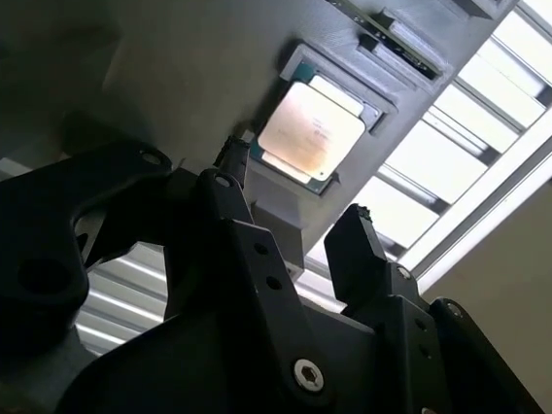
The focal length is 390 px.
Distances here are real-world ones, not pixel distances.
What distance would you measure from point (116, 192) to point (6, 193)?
22mm

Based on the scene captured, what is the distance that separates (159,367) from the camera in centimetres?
6.1

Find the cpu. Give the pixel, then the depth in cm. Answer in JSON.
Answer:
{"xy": [311, 131], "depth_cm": 18.4}

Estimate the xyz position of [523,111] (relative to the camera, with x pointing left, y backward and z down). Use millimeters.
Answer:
(-133, -202, -51)

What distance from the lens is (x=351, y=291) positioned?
0.128 m

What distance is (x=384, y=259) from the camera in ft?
0.405

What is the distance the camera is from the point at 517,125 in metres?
0.206

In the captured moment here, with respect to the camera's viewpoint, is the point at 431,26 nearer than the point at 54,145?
Yes

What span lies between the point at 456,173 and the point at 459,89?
0.163 feet

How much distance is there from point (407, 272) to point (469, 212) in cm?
13.9

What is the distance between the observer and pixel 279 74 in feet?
0.606

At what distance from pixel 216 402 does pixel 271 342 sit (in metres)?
0.013

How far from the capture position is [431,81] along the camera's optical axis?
0.161 metres

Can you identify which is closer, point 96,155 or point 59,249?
point 59,249

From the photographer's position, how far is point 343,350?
80mm

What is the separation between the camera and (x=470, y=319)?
0.356 ft

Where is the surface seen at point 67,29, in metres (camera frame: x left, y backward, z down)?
(0.094, -0.173, -0.080)

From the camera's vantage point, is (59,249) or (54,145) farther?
(54,145)
